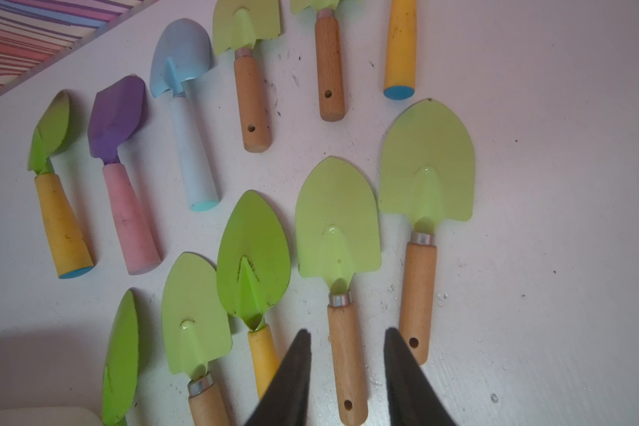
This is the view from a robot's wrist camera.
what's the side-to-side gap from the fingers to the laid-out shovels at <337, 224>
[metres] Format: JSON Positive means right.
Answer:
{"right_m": -0.009}
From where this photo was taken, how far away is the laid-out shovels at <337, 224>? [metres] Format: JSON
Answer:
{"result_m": 0.218}
